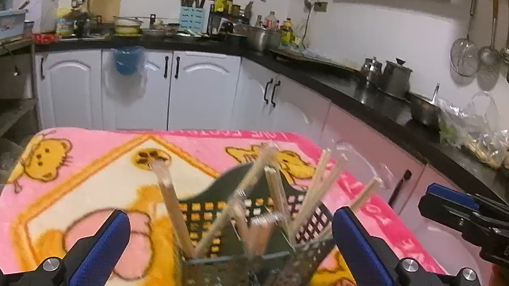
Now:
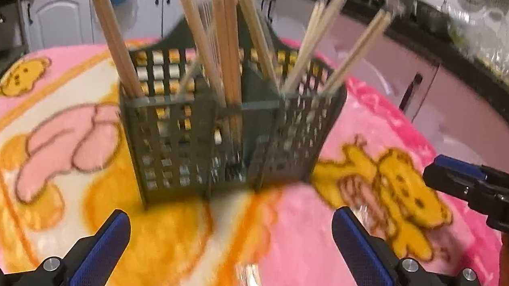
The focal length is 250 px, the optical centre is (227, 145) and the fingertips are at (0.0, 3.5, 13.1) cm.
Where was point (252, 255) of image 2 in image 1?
out of view
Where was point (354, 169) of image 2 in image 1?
[343, 273]
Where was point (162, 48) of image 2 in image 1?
[200, 201]
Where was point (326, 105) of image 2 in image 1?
[323, 245]
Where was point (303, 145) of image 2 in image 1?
[304, 267]
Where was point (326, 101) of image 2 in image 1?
[322, 244]
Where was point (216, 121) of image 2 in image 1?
[244, 267]
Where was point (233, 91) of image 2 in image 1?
[258, 251]
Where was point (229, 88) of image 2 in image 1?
[256, 251]
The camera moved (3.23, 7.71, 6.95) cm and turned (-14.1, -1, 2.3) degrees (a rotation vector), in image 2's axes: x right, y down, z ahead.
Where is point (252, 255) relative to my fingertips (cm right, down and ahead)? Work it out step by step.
Match in image 1: out of view, so can't triangulate
Depth by eye ≈ 19.0 cm
Right of the camera ≈ 2.0 cm
Down from the camera ≈ 9.0 cm
Offset = (right, down, depth) - fingertips = (2.0, 9.0, 19.0) - (0.0, 3.5, 13.1) = (2.0, 5.5, 5.9) cm
Would closing now pinch that exact spot? no
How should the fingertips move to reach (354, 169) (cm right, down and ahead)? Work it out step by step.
Match in image 1: (343, 273)
Lens distortion: too large to triangulate
Depth by eye ≈ 28.1 cm
Right of the camera ≈ 15.8 cm
Down from the camera ≈ 2.9 cm
Offset = (right, down, depth) - fingertips = (15.8, 2.9, 28.1) - (0.0, 3.5, 13.1) = (15.8, -0.6, 15.0) cm
Would closing now pinch that exact spot? no
